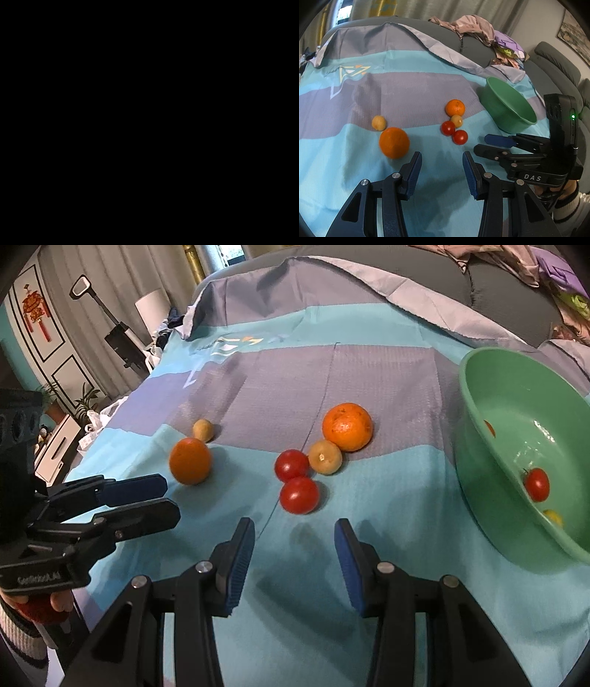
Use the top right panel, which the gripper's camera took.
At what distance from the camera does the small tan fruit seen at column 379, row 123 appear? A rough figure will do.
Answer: approximately 0.16 m
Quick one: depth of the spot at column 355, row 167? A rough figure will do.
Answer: approximately 0.10 m
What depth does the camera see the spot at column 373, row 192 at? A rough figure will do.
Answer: approximately 0.06 m
